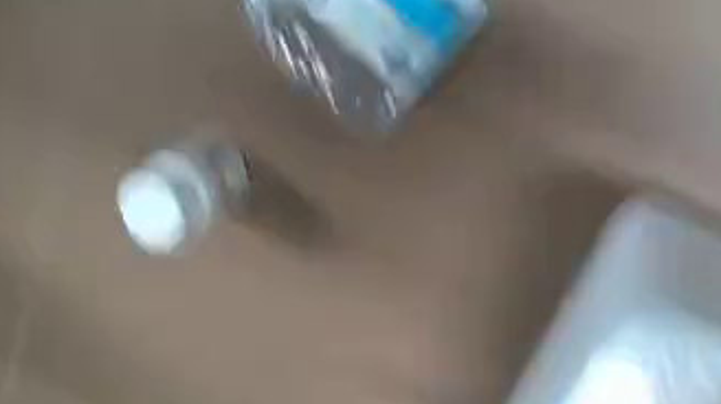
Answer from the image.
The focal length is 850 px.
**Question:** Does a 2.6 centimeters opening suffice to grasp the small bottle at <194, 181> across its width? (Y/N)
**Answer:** N

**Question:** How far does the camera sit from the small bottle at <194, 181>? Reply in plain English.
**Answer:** Relative to the camera, the small bottle at <194, 181> sits at a depth of 35.2 centimeters.

